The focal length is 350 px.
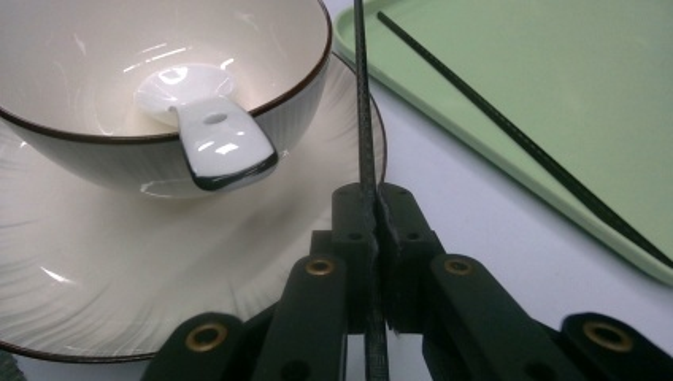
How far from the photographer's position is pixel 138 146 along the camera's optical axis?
3.49 inches

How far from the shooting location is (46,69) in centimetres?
12.7

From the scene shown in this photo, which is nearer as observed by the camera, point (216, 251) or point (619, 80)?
point (216, 251)

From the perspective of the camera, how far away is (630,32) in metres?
0.30

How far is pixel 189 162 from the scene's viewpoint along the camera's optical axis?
71 millimetres

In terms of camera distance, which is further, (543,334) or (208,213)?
(208,213)

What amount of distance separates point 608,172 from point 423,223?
18.5 centimetres

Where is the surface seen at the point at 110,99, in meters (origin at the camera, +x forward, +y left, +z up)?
(0.147, 0.098, 0.040)

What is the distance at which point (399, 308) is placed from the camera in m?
0.08

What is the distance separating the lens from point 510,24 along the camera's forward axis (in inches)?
11.07

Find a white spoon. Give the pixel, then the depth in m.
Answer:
[210, 132], 0.077 m

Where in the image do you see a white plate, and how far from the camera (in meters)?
(119, 269), 0.134 meters

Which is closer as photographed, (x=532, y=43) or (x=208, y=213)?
(x=208, y=213)

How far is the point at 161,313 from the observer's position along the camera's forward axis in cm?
12.3

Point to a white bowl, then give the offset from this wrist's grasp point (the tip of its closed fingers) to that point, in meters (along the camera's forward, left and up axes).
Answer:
[96, 64], offset (0.030, 0.111, 0.061)

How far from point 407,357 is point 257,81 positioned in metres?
0.14

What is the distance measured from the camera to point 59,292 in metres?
0.12

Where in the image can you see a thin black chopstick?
(364, 119)

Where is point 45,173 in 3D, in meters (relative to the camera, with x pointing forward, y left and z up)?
(0.152, 0.130, 0.008)

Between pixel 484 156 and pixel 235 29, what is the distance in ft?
0.48

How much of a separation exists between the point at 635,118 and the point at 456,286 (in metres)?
0.26
